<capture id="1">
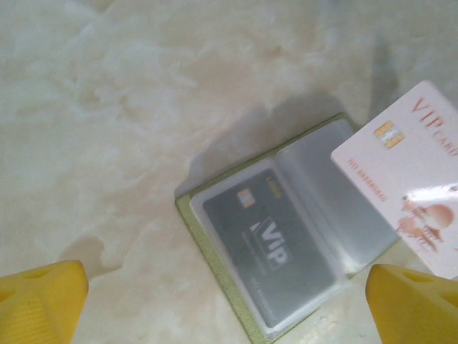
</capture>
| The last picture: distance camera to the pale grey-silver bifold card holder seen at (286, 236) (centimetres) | 18.2 |
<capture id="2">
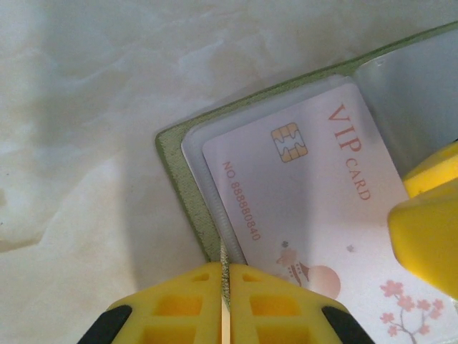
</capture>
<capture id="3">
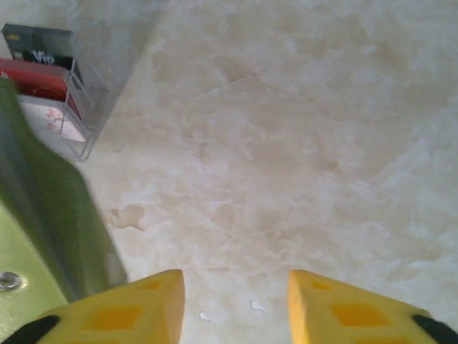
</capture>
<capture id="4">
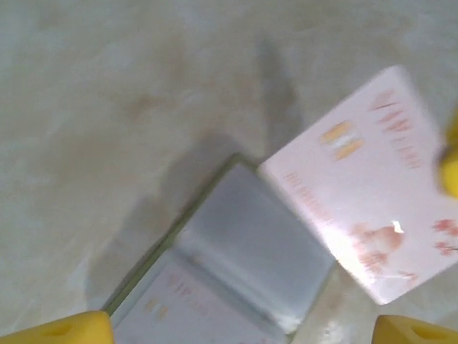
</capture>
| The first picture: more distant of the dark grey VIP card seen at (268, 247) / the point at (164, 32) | point at (164, 32) |
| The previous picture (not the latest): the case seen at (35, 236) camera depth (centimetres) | 8.0 |
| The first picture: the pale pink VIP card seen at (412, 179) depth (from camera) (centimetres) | 13.5 |
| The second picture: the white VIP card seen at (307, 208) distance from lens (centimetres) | 9.3 |
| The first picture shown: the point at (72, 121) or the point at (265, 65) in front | point at (72, 121) |
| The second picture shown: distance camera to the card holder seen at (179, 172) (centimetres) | 9.6 |
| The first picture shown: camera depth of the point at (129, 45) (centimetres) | 20.9 |
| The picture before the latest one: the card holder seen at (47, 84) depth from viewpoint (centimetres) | 31.1 |
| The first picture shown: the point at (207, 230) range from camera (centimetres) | 17.6 |
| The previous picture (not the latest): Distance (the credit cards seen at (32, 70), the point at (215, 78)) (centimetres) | 18.8 |
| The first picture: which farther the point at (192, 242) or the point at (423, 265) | point at (423, 265) |
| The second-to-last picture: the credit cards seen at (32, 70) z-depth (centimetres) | 30.9 |
